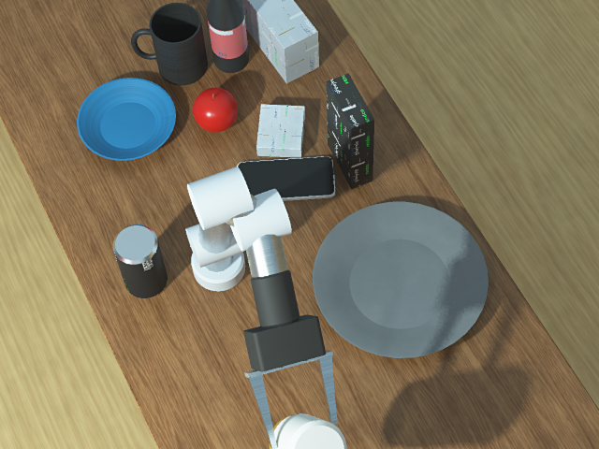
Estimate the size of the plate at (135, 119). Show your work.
Actual size ≈ 16.1 cm
Endpoints: (77, 119), (175, 119)
Size in the image = 175 - 77 = 98 px
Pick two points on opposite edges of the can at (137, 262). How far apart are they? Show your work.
Actual size ≈ 6.2 cm
Endpoints: (120, 268), (161, 254)
Size in the image = sqrt((161 - 120)^2 + (268 - 254)^2) = 43 px
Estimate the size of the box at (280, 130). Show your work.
Actual size ≈ 7.2 cm
Endpoints: (258, 129), (303, 132)
Size in the image = sqrt((303 - 258)^2 + (132 - 129)^2) = 45 px
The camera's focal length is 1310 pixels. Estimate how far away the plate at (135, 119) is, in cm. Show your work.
Depth = focal length * actual size / size in the image = 1310 * 16.1 / 98 = 215.2 cm
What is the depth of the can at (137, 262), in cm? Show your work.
Depth = focal length * actual size / size in the image = 1310 * 6.2 / 43 = 188.9 cm
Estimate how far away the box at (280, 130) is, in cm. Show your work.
Depth = focal length * actual size / size in the image = 1310 * 7.2 / 45 = 209.6 cm
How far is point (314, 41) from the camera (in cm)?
213.0
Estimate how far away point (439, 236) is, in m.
2.021
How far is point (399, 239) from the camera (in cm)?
202.8
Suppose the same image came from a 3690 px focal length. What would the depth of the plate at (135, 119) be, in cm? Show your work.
Depth = focal length * actual size / size in the image = 3690 * 16.1 / 98 = 606.2 cm
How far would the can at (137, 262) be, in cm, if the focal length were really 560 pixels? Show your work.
Depth = focal length * actual size / size in the image = 560 * 6.2 / 43 = 80.7 cm
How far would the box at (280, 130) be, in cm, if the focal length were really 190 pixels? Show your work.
Depth = focal length * actual size / size in the image = 190 * 7.2 / 45 = 30.4 cm
